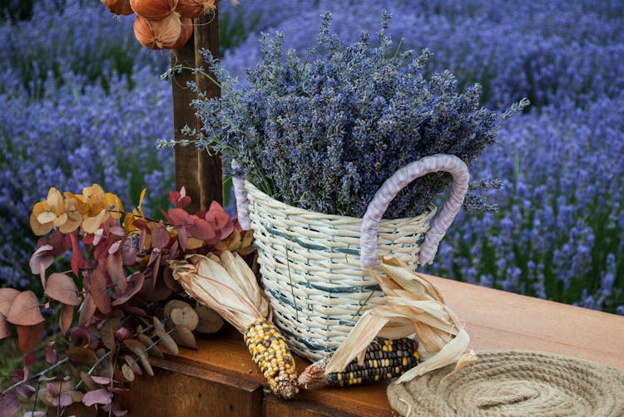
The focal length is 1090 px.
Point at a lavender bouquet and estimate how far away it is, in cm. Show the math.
Location: (345, 122)
Endpoints: (198, 115), (525, 105)
Apparent span = √((525 - 198)² + (115 - 105)²) = 327 px
Physical span ≈ 39.1 cm
Depth = focal length · physical span / apparent span = 1090 · 39.1 / 327 = 130.3 cm
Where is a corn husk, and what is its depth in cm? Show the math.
Location: (408, 321)
Endpoints: (359, 318), (464, 330)
Apparent span = √((464 - 359)² + (330 - 318)²) = 106 px
Physical span ≈ 12.6 cm
Depth = focal length · physical span / apparent span = 1090 · 12.6 / 106 = 129.6 cm
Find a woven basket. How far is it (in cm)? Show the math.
Location: (339, 254)
Endpoints: (267, 294), (467, 181)
Apparent span = √((467 - 267)² + (294 - 181)²) = 230 px
Physical span ≈ 28.1 cm
Depth = focal length · physical span / apparent span = 1090 · 28.1 / 230 = 133.2 cm
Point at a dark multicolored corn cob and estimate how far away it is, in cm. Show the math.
Location: (372, 366)
Endpoints: (299, 384), (417, 351)
Apparent span = √((417 - 299)² + (384 - 351)²) = 123 px
Physical span ≈ 15.0 cm
Depth = focal length · physical span / apparent span = 1090 · 15.0 / 123 = 132.9 cm
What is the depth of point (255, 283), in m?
1.459
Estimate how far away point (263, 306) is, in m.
1.439
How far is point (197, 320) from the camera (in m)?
1.446
